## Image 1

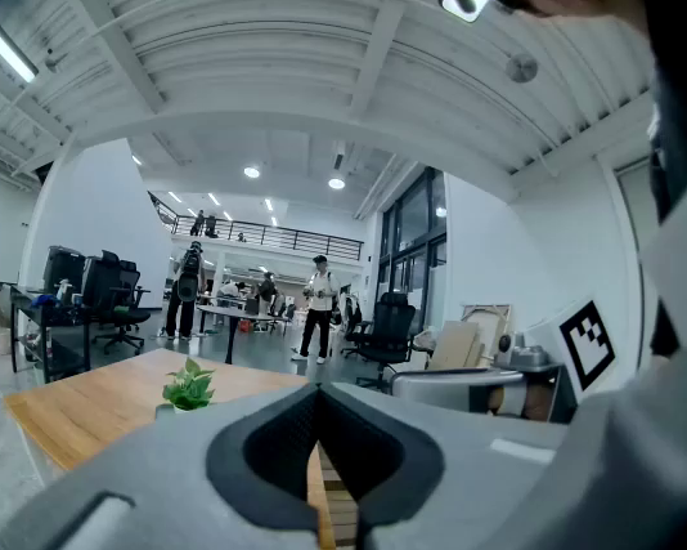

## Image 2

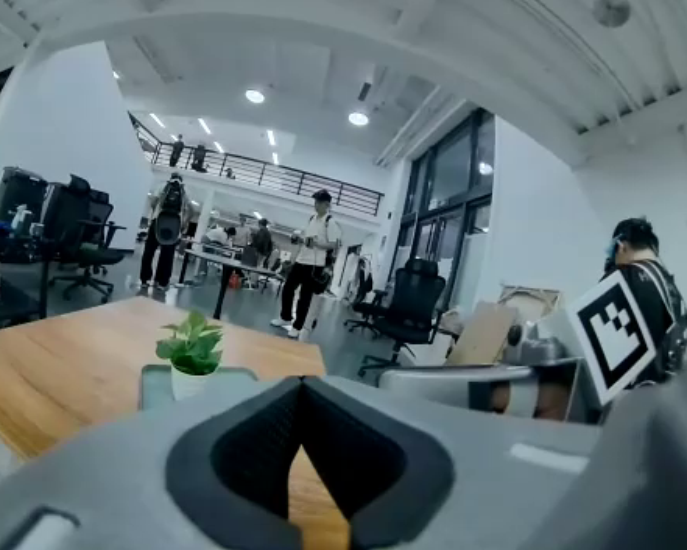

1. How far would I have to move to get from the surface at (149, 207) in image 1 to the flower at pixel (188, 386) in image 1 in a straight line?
5.08 m
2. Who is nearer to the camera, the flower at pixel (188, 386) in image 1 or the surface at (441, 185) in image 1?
the flower at pixel (188, 386) in image 1
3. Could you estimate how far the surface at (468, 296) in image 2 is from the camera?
3.48 m
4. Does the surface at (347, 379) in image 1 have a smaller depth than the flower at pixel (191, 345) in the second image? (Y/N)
N
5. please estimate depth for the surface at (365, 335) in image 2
3.67 m
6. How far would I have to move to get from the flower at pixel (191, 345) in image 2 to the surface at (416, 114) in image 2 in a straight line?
6.09 m
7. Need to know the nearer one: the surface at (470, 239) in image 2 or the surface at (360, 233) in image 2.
the surface at (470, 239) in image 2
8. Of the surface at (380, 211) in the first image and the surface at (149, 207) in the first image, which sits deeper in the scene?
the surface at (380, 211) in the first image
